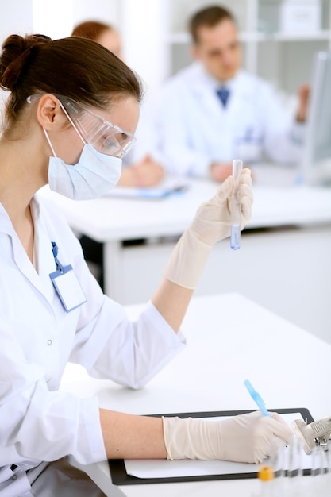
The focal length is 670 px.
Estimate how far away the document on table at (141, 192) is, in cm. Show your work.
Opposite edges: (106, 195), (185, 191)
True size ≈ 32.9 cm
Size in the image = sqrt((185 - 106)^2 + (195 - 191)^2) = 79 px
Depth = focal length * true size / size in the image = 670 * 32.9 / 79 = 279.0 cm
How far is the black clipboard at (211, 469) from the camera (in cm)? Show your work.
Opposite edges: (112, 482), (312, 417)
True size ≈ 32.5 cm
Size in the image = sqrt((312 - 112)^2 + (482 - 417)^2) = 210 px
Depth = focal length * true size / size in the image = 670 * 32.5 / 210 = 103.7 cm
